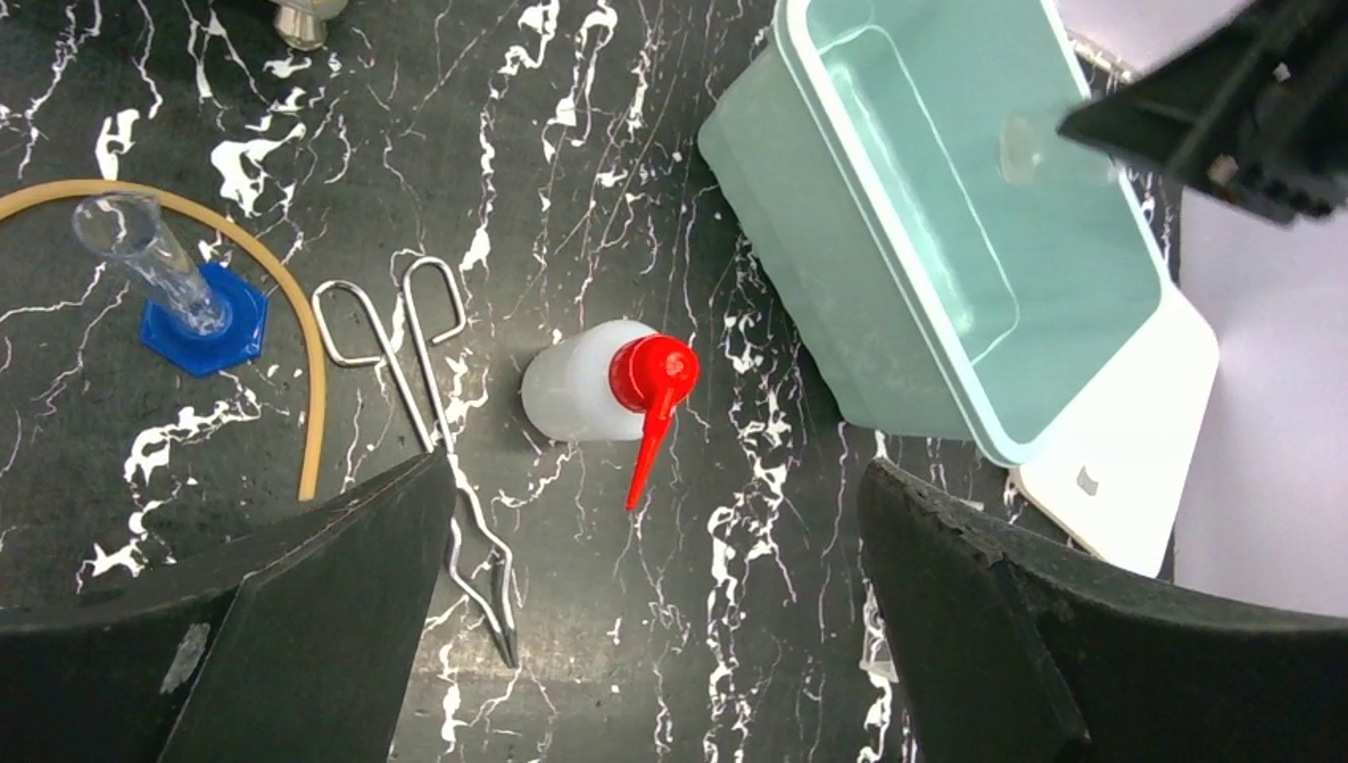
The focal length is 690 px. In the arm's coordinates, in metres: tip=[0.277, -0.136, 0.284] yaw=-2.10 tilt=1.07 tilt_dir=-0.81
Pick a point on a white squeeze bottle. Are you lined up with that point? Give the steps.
White squeeze bottle: at (611, 380)
Going straight down, the gripper lands at: (441, 471)
Error right in the image ≈ 0.053 m
Error up in the image ≈ 0.042 m
Image right, in the arm's axes = (cos(yaw), sin(yaw)) = (cos(-2.10), sin(-2.10)) = (-0.505, -0.863)
Image up, in the arm's axes = (-sin(yaw), cos(yaw)) = (0.863, -0.505)
Move = error right × image right + error up × image up = 0.053 × (-0.505, -0.863) + 0.042 × (0.863, -0.505) = (0.009, -0.067) m
Goal = tip + move = (0.277, -0.136) + (0.009, -0.067) = (0.286, -0.203) m
Length of the move = √(0.009² + (-0.067)²) = 0.068 m
Lined up (within 0.02 m)? 0.068 ≥ 0.02, so no
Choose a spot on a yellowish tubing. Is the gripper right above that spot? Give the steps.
Yellowish tubing: at (62, 189)
Going straight down, the gripper lands at: (441, 471)
Error right in the image ≈ -0.178 m
Error up in the image ≈ 0.131 m
Image right, in the arm's axes = (cos(yaw), sin(yaw)) = (cos(-2.10), sin(-2.10)) = (-0.505, -0.863)
Image up, in the arm's axes = (-sin(yaw), cos(yaw)) = (0.863, -0.505)
Move = error right × image right + error up × image up = -0.178 × (-0.505, -0.863) + 0.131 × (0.863, -0.505) = (0.203, 0.087) m
Goal = tip + move = (0.277, -0.136) + (0.203, 0.087) = (0.480, -0.049) m
Length of the move = √(0.203² + 0.087²) = 0.221 m
Lined up (within 0.02 m)? 0.221 ≥ 0.02, so no
